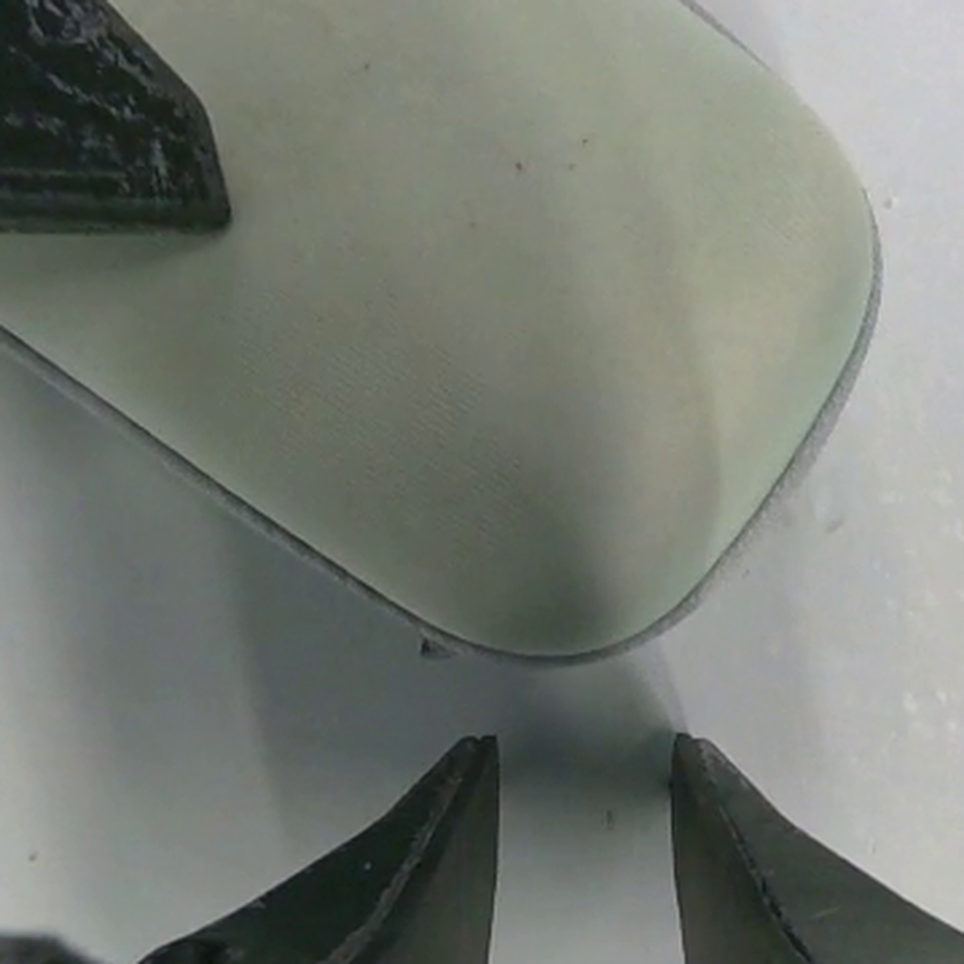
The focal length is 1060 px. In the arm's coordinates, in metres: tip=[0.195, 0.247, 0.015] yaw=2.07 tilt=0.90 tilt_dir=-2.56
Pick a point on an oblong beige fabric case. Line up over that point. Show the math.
Oblong beige fabric case: at (500, 323)
Where the gripper would land: (580, 743)
Error right in the picture ~ -0.003 m
Error up in the picture ~ 0.049 m
Picture right, in the arm's axes = (cos(yaw), sin(yaw)) = (cos(2.07), sin(2.07)) = (-0.479, 0.878)
Picture up, in the arm's axes = (-sin(yaw), cos(yaw)) = (-0.878, -0.479)
Move = error right * picture right + error up * picture up = -0.003 * (-0.479, 0.878) + 0.049 * (-0.878, -0.479) = (-0.042, -0.026) m
Target = tip + move = (0.195, 0.247) + (-0.042, -0.026) = (0.153, 0.221) m
Length of the move = sqrt((-0.042)**2 + (-0.026)**2) = 0.049 m
Lined up to begin with (within 0.02 m)? 0.049 >= 0.02, so no
